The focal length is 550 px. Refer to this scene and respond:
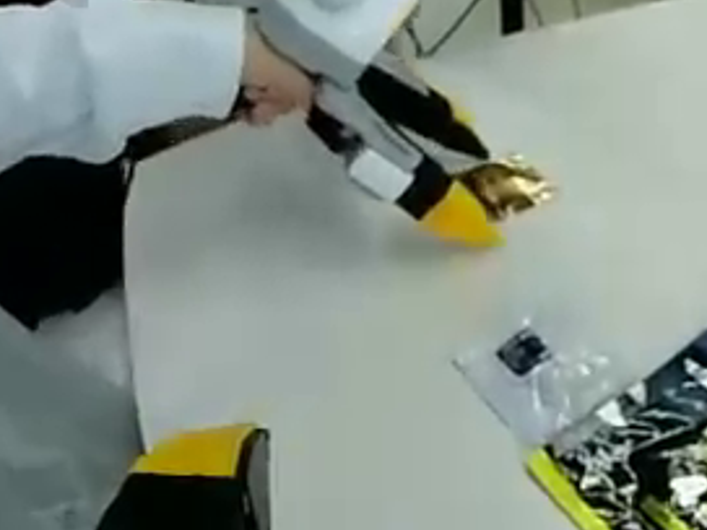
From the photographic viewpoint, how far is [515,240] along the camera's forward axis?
0.317 metres

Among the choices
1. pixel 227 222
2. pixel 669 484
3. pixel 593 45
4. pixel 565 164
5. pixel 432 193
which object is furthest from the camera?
pixel 593 45

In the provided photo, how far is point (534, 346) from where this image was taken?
0.260 metres

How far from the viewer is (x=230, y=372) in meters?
0.294

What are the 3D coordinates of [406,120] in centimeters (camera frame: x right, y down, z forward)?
(3.3, -9.3, 34.8)

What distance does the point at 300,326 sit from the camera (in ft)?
1.010

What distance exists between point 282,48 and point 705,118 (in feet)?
1.120

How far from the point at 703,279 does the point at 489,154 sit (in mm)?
184

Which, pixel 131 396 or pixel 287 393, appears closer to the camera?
pixel 287 393

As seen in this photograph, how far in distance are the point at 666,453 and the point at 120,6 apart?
1.108 feet

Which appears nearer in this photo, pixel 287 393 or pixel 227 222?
pixel 287 393

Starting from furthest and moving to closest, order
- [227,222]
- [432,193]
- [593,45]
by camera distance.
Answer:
[593,45] → [227,222] → [432,193]

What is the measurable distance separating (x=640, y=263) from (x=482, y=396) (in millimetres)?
123

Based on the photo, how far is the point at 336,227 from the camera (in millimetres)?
364

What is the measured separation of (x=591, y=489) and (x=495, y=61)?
433 mm

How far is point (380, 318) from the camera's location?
29.8 cm

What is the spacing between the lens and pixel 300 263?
34.6cm

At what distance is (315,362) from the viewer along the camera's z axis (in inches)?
11.31

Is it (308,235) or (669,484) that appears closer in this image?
(669,484)

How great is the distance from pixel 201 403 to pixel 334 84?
0.180 meters

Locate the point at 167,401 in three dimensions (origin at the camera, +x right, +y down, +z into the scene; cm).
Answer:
(-10.7, 7.5, 28.8)

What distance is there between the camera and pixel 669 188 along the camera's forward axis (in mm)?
319

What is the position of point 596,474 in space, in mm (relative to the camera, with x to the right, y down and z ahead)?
(94, 91, 202)
